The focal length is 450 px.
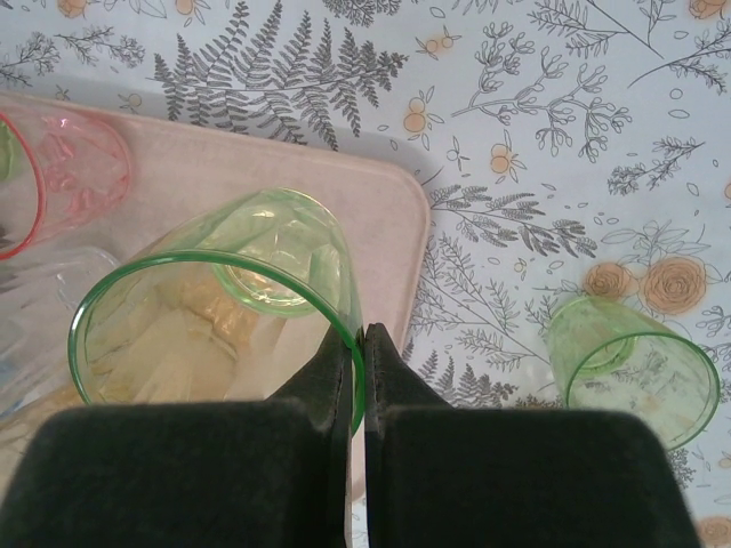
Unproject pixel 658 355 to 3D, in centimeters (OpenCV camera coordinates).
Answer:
(17.7, 5.1, 27.1)

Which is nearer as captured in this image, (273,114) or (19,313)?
(273,114)

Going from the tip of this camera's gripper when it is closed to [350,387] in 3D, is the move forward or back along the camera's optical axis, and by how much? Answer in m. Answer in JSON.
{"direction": "back", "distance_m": 0.057}

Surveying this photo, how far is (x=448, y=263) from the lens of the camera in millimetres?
296

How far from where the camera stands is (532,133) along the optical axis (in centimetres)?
26.7

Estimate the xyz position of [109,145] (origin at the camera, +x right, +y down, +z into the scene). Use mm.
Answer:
(-160, -78, 275)

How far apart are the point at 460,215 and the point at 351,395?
21.9cm

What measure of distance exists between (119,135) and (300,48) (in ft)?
0.437

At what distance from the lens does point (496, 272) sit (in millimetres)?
295

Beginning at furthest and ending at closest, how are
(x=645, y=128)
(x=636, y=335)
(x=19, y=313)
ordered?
(x=19, y=313)
(x=645, y=128)
(x=636, y=335)

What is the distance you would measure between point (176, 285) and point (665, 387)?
0.891 ft

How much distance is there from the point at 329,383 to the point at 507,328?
0.238m

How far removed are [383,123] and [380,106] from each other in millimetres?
10

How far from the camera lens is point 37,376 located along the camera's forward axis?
35.7 centimetres

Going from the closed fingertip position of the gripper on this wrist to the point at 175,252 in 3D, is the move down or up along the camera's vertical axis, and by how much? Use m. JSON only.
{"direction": "up", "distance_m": 0.024}

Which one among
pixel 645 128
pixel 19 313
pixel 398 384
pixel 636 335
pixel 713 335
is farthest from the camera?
pixel 19 313

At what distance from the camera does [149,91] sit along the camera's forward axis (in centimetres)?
28.5

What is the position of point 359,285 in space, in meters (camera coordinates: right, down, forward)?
(-0.006, 0.009, 0.304)

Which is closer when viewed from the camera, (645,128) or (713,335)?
(645,128)

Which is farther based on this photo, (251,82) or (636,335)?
(251,82)

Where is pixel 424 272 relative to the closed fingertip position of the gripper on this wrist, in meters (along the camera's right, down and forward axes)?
(0.039, -0.019, 0.151)

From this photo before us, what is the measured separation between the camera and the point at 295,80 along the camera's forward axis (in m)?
0.273

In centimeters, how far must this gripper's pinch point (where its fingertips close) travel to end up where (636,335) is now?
14.9

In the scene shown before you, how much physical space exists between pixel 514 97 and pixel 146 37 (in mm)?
228

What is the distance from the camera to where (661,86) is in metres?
0.252

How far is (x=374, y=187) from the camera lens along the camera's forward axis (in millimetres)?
284

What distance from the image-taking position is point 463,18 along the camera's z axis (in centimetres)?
25.4
